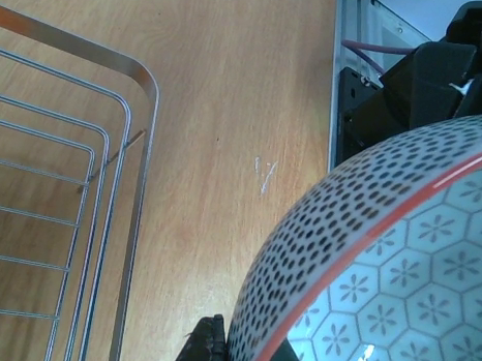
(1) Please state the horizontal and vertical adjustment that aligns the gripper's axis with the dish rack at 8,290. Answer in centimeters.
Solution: left by 14.5, down by 9.1
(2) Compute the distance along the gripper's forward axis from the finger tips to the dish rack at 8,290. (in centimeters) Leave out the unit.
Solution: 12.8
